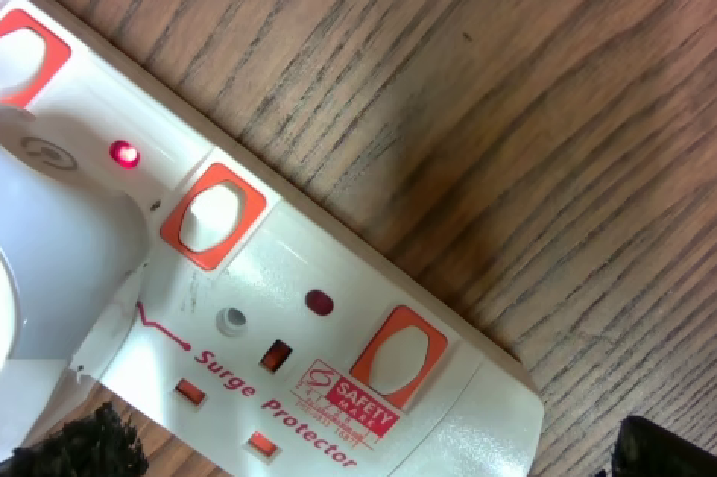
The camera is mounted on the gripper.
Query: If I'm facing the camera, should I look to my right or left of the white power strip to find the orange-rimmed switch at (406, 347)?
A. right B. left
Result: B
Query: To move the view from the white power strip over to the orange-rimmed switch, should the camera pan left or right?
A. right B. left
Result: A
